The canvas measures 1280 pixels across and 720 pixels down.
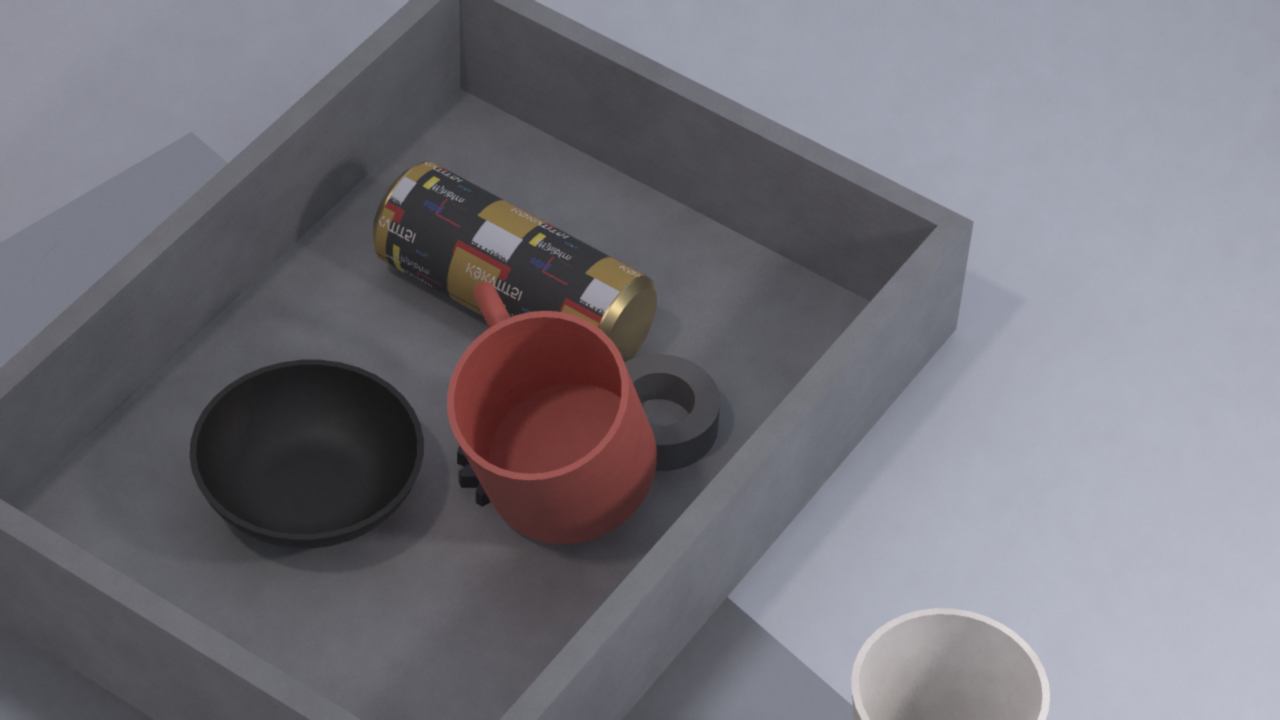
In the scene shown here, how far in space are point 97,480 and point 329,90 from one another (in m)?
0.219

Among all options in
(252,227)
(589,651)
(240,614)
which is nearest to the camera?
(589,651)

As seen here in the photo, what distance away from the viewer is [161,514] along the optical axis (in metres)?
1.485

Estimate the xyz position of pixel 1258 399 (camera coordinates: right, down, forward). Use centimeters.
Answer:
(29.4, 1.9, 156.1)

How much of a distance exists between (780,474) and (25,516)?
32.8cm

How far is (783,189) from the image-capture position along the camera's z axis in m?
1.571

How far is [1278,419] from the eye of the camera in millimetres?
1553

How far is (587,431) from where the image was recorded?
1.489m

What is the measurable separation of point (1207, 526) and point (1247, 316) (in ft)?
0.443

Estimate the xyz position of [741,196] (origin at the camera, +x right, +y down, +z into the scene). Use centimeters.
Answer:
(4.9, -7.9, 159.3)

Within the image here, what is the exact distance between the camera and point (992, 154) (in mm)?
1663

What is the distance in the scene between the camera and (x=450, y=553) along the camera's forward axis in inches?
58.10

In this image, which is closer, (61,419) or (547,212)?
(61,419)

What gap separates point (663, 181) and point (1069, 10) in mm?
262

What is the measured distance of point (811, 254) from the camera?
1.589 meters

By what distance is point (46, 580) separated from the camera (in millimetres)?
1390
